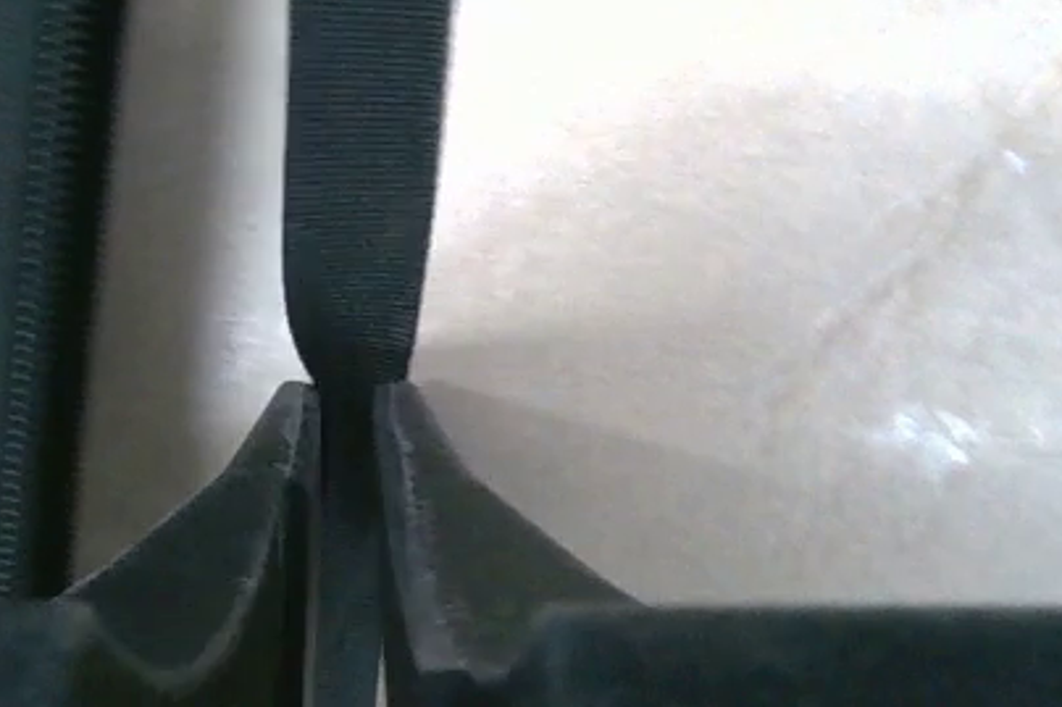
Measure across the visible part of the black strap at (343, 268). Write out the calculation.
True size ≈ 1.8 cm
Endpoints: (285, 266), (424, 272)
Size in pixels = √((424 - 285)² + (272 - 266)²) = 139 px
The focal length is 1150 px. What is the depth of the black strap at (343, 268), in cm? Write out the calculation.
Distance from the camera = focal length · true size / size in pixels = 1150 · 1.8 / 139 = 14.9 cm
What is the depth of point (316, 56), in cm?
14.0
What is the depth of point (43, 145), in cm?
13.4
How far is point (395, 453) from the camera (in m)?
0.12
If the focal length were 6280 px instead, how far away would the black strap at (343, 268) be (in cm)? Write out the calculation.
Distance from the camera = focal length · true size / size in pixels = 6280 · 1.8 / 139 = 81.3 cm
